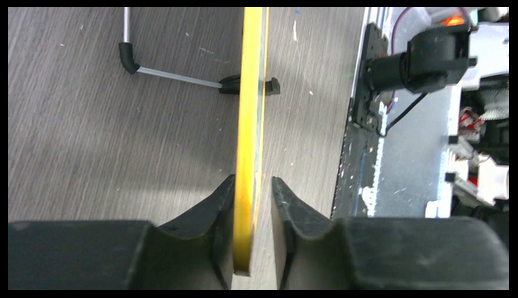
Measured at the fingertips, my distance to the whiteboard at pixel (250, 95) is 75 mm.
